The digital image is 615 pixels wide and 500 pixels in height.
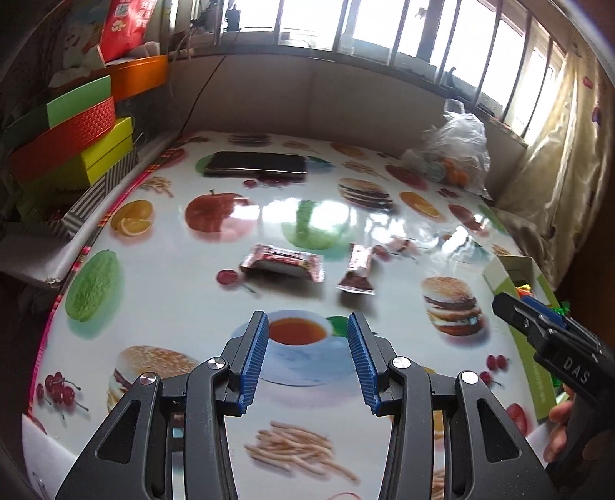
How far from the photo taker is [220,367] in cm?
7.4

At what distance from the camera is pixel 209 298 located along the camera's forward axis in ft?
0.636

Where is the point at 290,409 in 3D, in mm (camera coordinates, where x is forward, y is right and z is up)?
(144, -11, -108)

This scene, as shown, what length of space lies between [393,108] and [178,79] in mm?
518

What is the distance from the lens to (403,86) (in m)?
0.425

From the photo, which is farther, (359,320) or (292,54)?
(292,54)

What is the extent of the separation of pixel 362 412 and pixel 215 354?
0.398ft

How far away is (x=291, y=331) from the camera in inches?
7.38

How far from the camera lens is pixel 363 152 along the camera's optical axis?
0.491 m

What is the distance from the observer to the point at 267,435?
0.421 ft

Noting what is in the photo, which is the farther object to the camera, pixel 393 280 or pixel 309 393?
pixel 393 280

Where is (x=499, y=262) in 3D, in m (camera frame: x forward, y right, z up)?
(0.243, 0.263, -0.006)

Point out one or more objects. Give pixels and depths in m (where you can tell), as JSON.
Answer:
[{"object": "clear plastic bag", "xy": [457, 150]}, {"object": "dark phone", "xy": [256, 164], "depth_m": 0.350}, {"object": "green tray", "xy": [500, 279], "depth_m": 0.240}]

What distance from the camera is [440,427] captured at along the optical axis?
0.138 m

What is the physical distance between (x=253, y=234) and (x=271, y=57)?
1.437 feet

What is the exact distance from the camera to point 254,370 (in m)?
0.083

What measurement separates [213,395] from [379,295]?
194 millimetres

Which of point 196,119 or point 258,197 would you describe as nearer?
point 258,197
